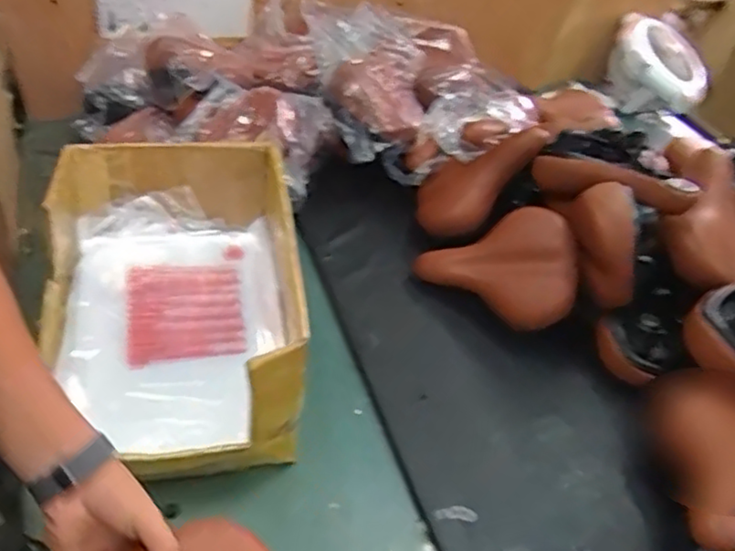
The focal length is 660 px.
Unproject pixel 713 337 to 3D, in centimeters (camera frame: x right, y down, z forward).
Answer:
(44.8, 8.1, 86.6)

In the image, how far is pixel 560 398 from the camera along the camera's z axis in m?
0.927

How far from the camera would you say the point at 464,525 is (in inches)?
30.54

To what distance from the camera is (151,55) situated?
3.431 ft

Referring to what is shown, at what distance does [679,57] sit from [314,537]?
4.305 ft

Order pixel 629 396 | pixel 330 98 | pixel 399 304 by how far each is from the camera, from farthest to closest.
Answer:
pixel 330 98 > pixel 399 304 > pixel 629 396

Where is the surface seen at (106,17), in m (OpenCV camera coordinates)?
(-0.482, -0.476, 1.192)

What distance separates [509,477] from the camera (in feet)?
2.752

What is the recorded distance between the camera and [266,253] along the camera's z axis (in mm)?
1023

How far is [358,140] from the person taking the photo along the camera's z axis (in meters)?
1.138

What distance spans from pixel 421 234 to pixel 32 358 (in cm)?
72.0

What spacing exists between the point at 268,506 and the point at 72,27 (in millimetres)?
921

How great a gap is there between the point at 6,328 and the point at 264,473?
40.9 centimetres

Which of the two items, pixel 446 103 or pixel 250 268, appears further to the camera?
pixel 446 103

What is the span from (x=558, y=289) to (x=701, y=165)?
0.359 meters

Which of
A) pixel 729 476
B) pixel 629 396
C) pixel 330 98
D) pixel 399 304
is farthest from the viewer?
pixel 330 98

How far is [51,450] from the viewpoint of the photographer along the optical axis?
521 millimetres

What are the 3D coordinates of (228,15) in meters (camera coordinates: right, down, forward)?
(-0.260, -0.486, 1.217)

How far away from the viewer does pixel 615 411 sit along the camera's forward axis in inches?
36.08

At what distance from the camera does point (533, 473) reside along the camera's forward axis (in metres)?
0.845

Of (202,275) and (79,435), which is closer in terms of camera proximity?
(79,435)

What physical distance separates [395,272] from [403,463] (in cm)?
33.2
